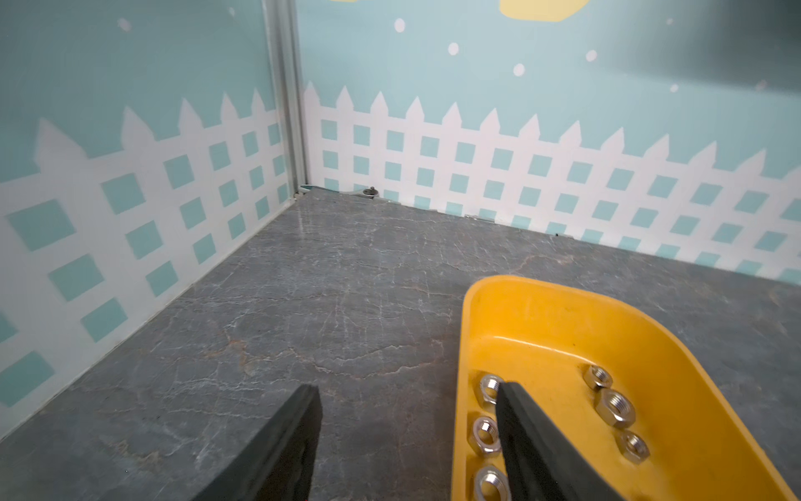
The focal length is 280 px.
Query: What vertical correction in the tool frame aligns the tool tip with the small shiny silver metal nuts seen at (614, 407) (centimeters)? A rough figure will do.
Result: Down: 12 cm.
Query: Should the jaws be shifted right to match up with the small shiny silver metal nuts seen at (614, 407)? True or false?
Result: True.
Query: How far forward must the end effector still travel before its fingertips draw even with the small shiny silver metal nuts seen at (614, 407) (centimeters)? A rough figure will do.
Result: 8 cm.
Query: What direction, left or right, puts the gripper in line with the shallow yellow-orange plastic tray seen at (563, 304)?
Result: Right.
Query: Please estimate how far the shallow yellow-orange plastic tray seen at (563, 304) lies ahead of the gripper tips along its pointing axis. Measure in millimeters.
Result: 139 mm.
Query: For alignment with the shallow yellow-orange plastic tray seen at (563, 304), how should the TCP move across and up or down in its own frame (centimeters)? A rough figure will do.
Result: Right: 14 cm and down: 7 cm.
